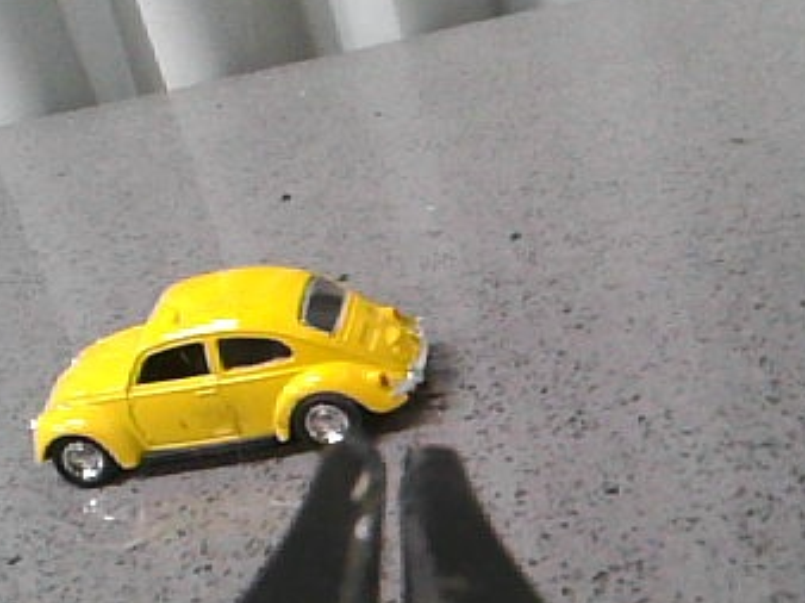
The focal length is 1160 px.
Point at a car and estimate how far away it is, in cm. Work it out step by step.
Position in the image: (246, 353)
Edges: (48, 398), (423, 330)
Apparent span = sqrt((423 - 48)^2 + (398 - 330)^2) = 381 px
Actual span: about 10.2 cm
Depth = focal length * actual span / apparent span = 1160 * 10.2 / 381 = 31.1 cm
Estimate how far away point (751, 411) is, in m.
0.269
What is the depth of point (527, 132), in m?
0.469
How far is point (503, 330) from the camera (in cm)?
33.2
